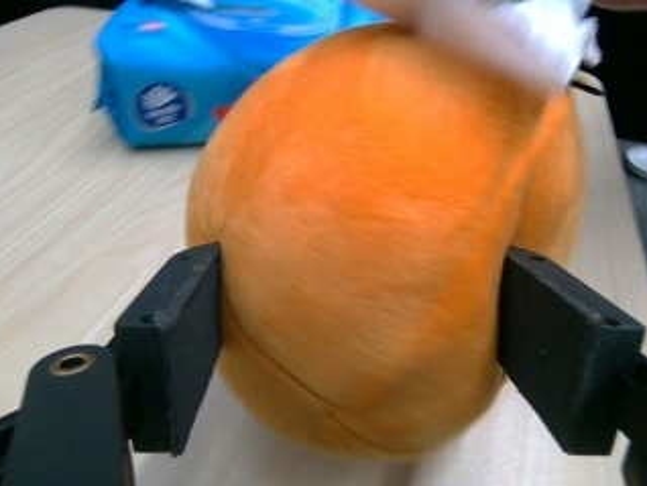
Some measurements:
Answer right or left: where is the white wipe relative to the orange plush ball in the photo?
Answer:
right
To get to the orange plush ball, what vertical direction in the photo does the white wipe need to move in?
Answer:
down
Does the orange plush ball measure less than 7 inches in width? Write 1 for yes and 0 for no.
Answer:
1
